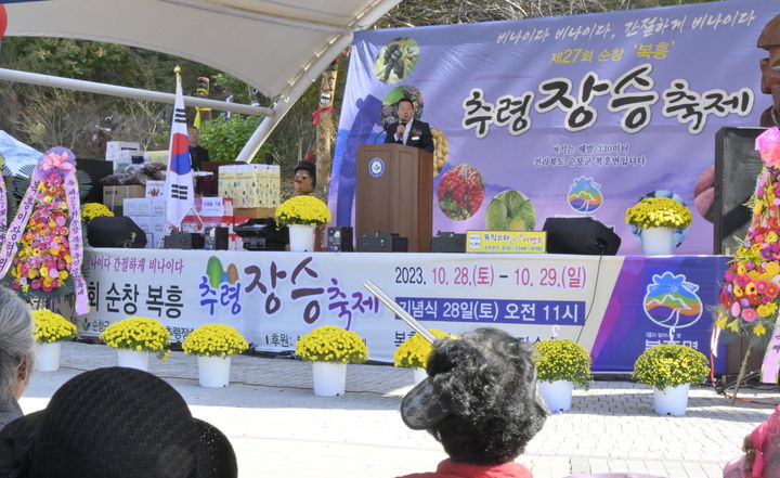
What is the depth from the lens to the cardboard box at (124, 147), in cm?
1130.5
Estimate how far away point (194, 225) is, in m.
9.58
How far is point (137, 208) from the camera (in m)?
9.91
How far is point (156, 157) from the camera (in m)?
10.97
